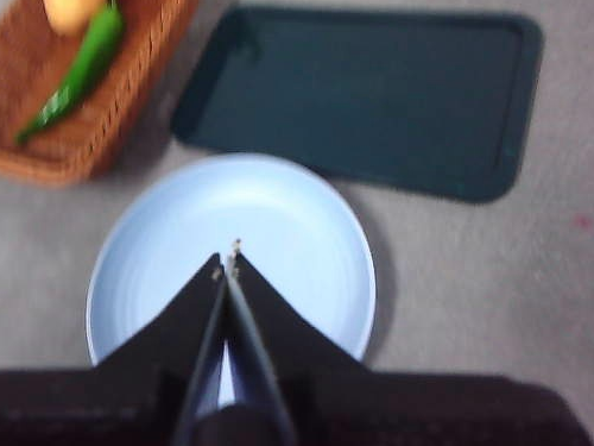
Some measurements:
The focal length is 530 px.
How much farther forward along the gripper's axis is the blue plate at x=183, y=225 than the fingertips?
Moving straight along its axis, the tool tip reaches the level of the blue plate at x=183, y=225 after 0.257 meters.

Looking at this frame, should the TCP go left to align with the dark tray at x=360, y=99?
No.

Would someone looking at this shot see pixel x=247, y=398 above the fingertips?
No.

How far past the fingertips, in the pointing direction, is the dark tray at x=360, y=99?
The remaining forward travel before the fingers are even with the dark tray at x=360, y=99 is 0.293 meters.

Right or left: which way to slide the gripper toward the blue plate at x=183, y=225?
To center on the blue plate at x=183, y=225, the arm must translate left.

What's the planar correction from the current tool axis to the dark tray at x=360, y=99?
Aligning the claw with the dark tray at x=360, y=99 in the end effector's frame takes 0.105 meters to the right and 0.032 meters down.

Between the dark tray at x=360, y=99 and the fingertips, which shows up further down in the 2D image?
In the 2D image, the fingertips appear further down.

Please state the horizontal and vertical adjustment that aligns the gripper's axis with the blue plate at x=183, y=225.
Aligning the claw with the blue plate at x=183, y=225 in gripper coordinates takes 0.033 meters to the left and 0.124 meters down.

